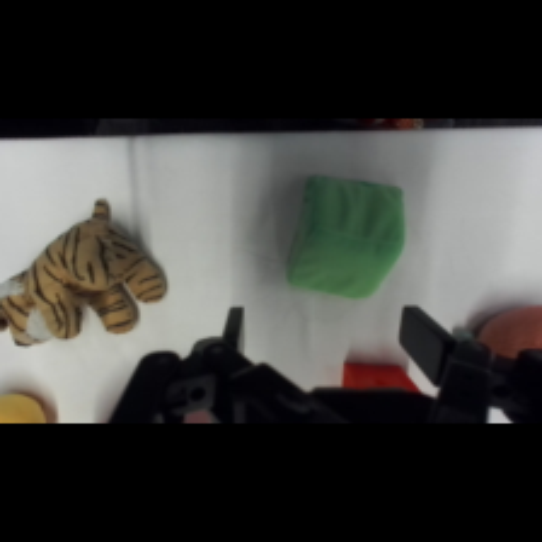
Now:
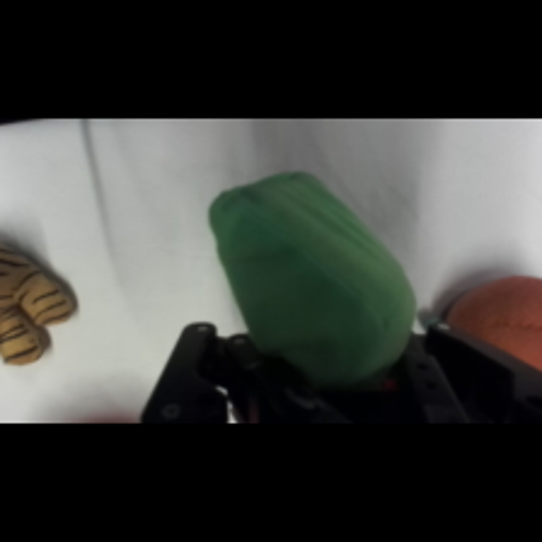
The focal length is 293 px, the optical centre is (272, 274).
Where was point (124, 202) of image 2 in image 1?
[221, 208]
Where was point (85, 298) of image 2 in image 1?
[176, 284]
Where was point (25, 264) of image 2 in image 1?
[136, 251]
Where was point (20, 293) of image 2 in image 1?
[129, 274]
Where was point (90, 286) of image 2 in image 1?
[181, 274]
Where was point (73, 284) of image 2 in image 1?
[166, 271]
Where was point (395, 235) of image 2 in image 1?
[442, 260]
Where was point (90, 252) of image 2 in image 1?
[186, 246]
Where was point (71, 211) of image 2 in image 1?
[176, 211]
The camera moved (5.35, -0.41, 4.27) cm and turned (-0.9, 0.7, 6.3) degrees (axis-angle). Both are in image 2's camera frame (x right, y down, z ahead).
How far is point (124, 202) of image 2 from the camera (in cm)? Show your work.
Match in image 1: (221, 208)
Lens distortion: small
With the camera's turn undone = (221, 208) rotated by (0.9, -0.7, -6.3) degrees = (210, 209)
Disparity in x = 210 - 124 = 86 px
Pixels from centre = 210 - 272 = -62 px
Depth = (focal length · move right - pixels from centre · move ahead) / disparity = (293 · 5.35 - (-62) · 4.27) / 86 = (1567.55 - (-264.74)) / 86 = 1832.29 / 86 = 21.3 cm
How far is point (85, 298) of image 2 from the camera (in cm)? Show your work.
Match in image 1: (176, 284)
Lens distortion: small
With the camera's turn undone = (176, 284) rotated by (0.9, -0.7, -6.3) degrees = (174, 290)
Disparity in x = 174 - 85 = 89 px
Pixels from centre = 174 - 272 = -98 px
Depth = (focal length · move right - pixels from centre · move ahead) / disparity = (293 · 5.35 - (-98) · 4.27) / 89 = (1567.55 - (-418.46)) / 89 = 1986.01 / 89 = 22.3 cm
